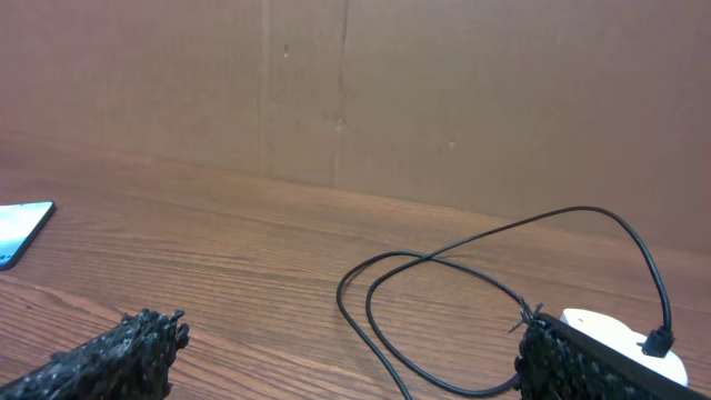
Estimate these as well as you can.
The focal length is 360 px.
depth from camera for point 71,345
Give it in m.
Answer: approximately 0.313 m
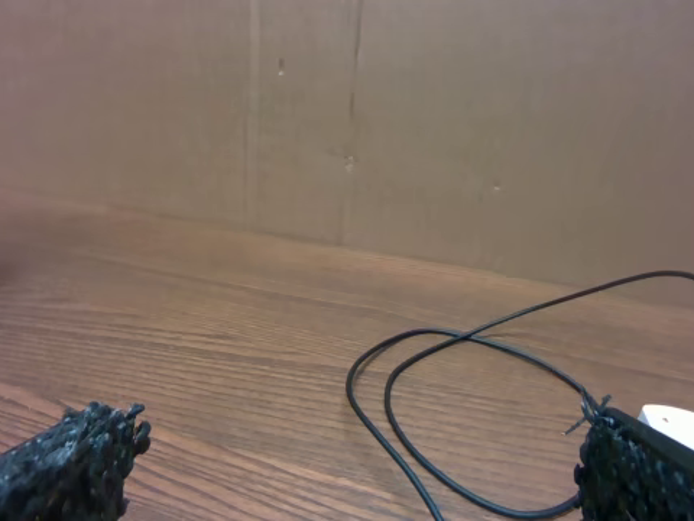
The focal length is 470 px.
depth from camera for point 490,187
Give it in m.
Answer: approximately 0.579 m
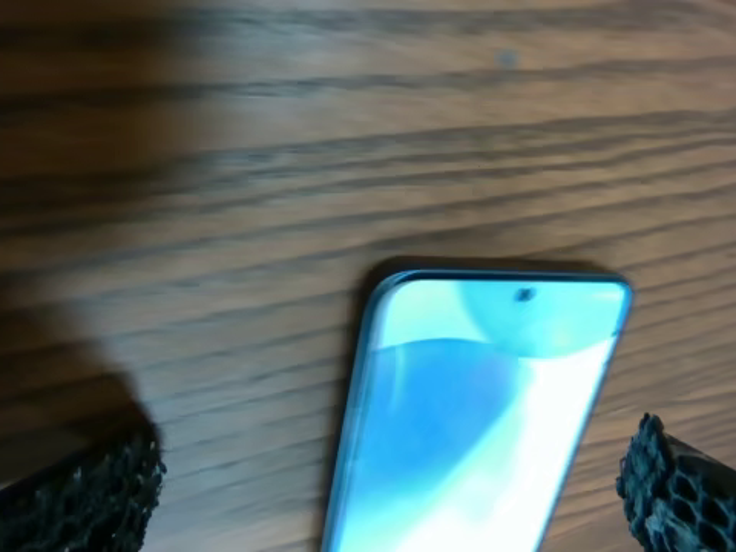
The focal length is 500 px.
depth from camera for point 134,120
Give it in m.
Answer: approximately 0.078 m
